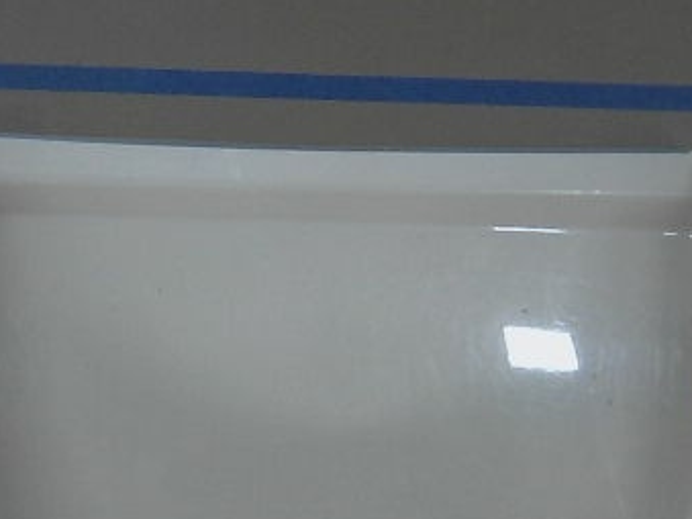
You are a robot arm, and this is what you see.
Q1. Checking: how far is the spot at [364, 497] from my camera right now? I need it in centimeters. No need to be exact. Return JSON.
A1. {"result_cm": 23}

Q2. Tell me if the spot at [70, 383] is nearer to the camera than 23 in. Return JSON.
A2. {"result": true}

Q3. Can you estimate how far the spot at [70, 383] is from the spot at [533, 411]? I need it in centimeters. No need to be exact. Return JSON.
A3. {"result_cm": 12}

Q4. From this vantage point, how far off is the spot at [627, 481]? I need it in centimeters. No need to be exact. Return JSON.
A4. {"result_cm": 24}

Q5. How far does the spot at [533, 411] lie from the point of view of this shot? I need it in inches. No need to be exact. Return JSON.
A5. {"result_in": 10}

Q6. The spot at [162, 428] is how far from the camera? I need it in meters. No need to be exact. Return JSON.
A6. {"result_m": 0.23}

